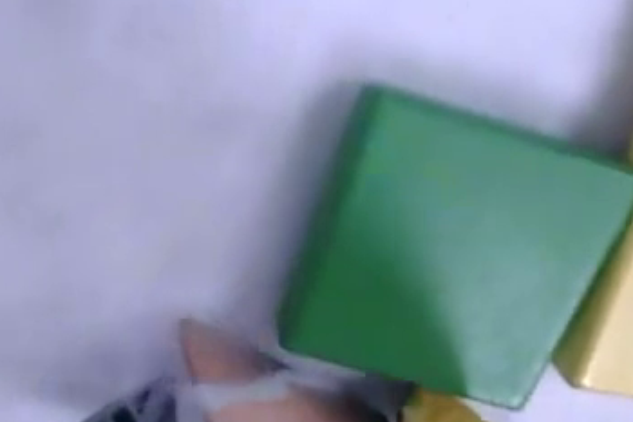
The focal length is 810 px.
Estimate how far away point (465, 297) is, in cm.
11.5
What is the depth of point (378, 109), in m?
0.105
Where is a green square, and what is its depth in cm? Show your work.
Pixel: (463, 232)
Opposite edges: (319, 207), (577, 302)
Size in the image = √((577 - 319)² + (302 - 207)²) = 275 px
True size ≈ 3.9 cm
Depth = focal length × true size / size in the image = 810 × 3.9 / 275 = 11.5 cm
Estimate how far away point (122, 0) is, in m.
0.105
